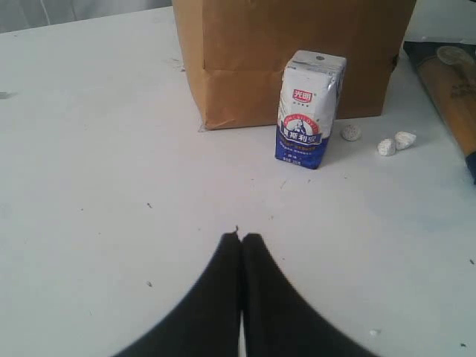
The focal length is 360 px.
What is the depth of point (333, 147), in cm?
39.5
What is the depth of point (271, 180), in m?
0.354
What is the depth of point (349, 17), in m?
0.344
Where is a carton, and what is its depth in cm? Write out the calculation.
Pixel: (311, 108)
Endpoints: (294, 164), (318, 52)
Size in pixels = sqrt((318 - 294)^2 + (164 - 52)^2) = 115 px
Physical size ≈ 10.7 cm
Distance = focal length * physical size / size in pixels = 360 * 10.7 / 115 = 33.5 cm
